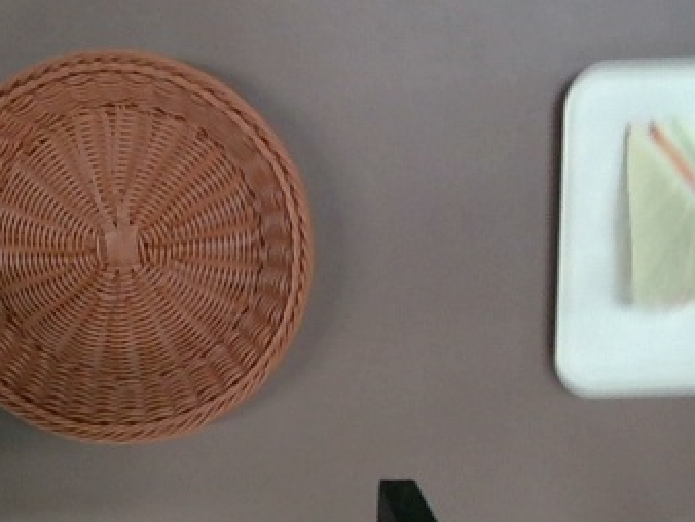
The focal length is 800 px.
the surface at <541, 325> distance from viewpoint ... 0.680 m
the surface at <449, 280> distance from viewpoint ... 0.663 m
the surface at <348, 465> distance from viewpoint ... 0.685 m
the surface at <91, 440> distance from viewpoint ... 0.594 m
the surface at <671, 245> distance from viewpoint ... 0.676 m
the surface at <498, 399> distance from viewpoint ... 0.689 m
